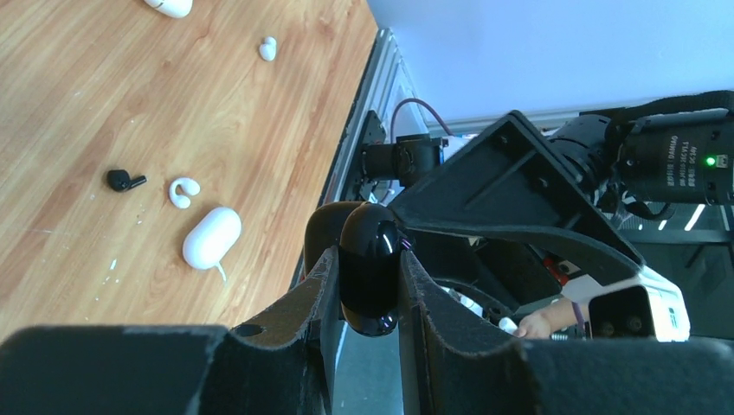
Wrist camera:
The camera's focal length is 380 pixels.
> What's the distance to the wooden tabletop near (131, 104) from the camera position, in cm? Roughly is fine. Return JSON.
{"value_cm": 30}
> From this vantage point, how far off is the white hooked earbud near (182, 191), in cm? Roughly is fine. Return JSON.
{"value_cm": 34}
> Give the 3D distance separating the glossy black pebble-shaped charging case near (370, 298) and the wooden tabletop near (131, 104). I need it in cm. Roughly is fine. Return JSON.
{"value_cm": 28}
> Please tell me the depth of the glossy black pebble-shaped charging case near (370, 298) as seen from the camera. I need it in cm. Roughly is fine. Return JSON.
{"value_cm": 14}
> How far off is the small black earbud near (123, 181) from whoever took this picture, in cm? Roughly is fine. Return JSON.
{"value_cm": 29}
